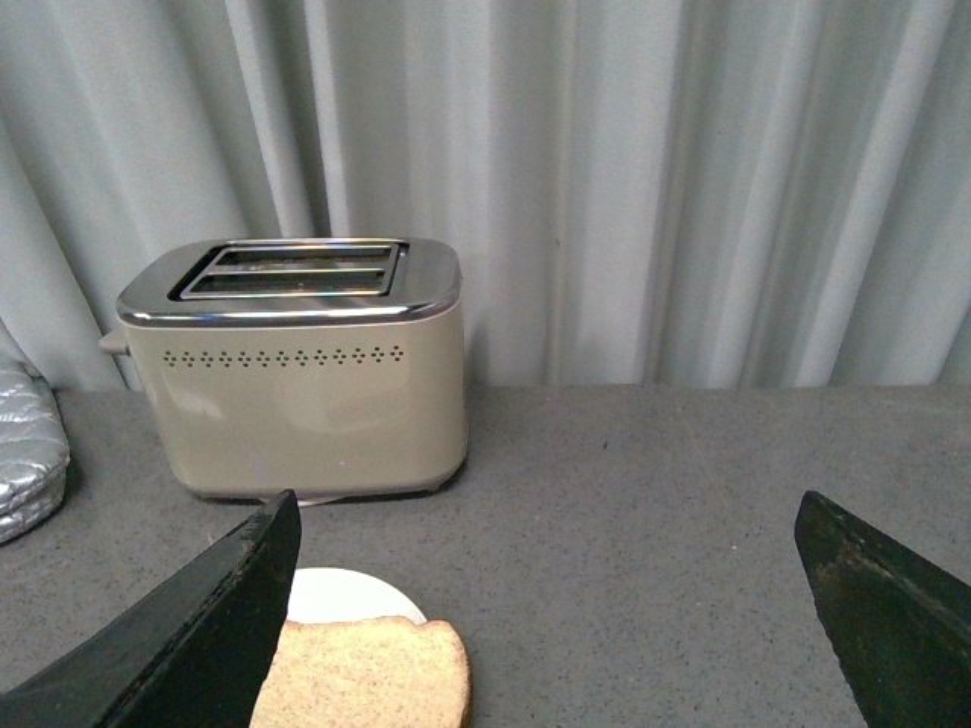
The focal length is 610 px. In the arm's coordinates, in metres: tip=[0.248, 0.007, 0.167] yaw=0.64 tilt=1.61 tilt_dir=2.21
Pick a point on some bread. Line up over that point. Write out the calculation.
Bread: pixel (372, 674)
Where the gripper would land: below the picture
Gap right in the picture ≈ -0.084 m
Gap up in the picture ≈ 0.151 m
Picture right, in the arm's axes = (cos(yaw), sin(yaw)) = (cos(0.64), sin(0.64)) = (0.802, 0.597)
Picture up, in the arm's axes = (-sin(yaw), cos(yaw)) = (-0.597, 0.802)
Move = gap right × picture right + gap up × picture up = -0.084 × (0.802, 0.597) + 0.151 × (-0.597, 0.802) = (-0.158, 0.071) m
Target = tip + move = (0.248, 0.007) + (-0.158, 0.071) = (0.090, 0.078) m
Length of the move = √((-0.158)² + 0.071²) = 0.173 m
Already lined up (within 0.02 m)? 0.173 ≥ 0.02, so no
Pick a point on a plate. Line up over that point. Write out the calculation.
Plate: pixel (325, 595)
Where the gripper would land: below the picture
Gap right in the picture ≈ -0.129 m
Gap up in the picture ≈ 0.218 m
Picture right, in the arm's axes = (cos(yaw), sin(yaw)) = (cos(0.64), sin(0.64)) = (0.802, 0.597)
Picture up, in the arm's axes = (-sin(yaw), cos(yaw)) = (-0.597, 0.802)
Move = gap right × picture right + gap up × picture up = -0.129 × (0.802, 0.597) + 0.218 × (-0.597, 0.802) = (-0.234, 0.098) m
Target = tip + move = (0.248, 0.007) + (-0.234, 0.098) = (0.014, 0.105) m
Length of the move = √((-0.234)² + 0.098²) = 0.254 m
Already lined up (within 0.02 m)? 0.254 ≥ 0.02, so no
